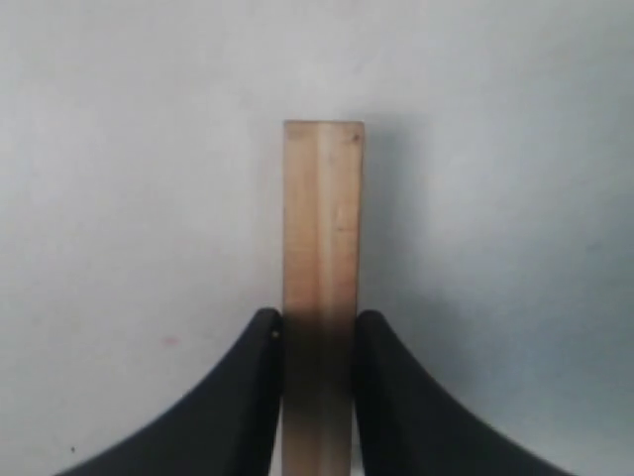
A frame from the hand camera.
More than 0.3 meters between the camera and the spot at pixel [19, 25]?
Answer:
No
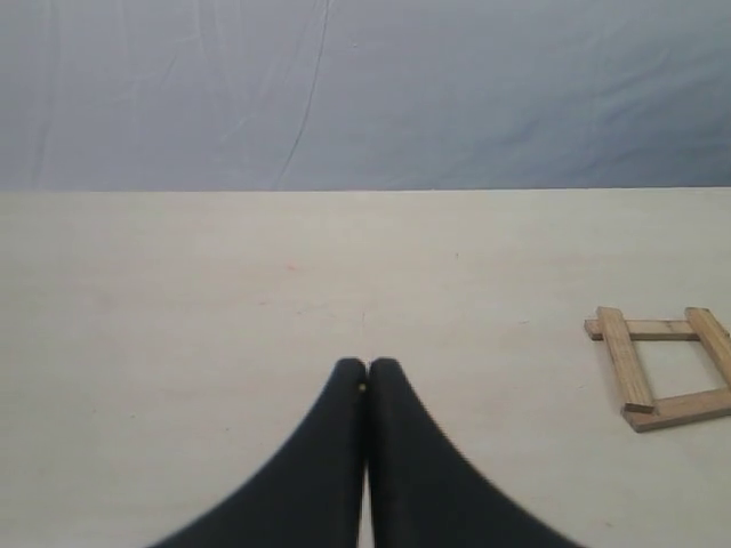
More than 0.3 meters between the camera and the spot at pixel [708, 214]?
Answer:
Yes
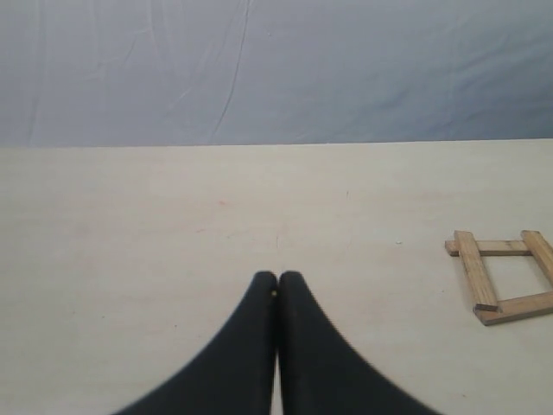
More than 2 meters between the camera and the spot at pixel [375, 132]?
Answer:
No
